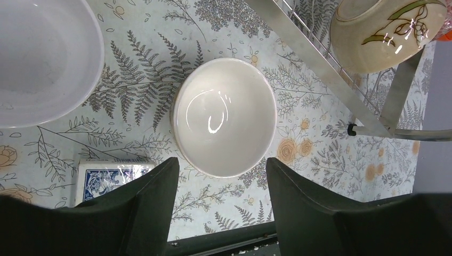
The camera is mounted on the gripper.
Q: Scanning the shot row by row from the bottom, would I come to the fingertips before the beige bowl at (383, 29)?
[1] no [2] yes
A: 2
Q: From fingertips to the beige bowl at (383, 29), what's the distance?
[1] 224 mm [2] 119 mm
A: 1
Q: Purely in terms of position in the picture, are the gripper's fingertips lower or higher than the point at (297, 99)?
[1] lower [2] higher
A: 1
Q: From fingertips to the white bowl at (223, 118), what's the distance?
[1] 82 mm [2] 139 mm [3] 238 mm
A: 2
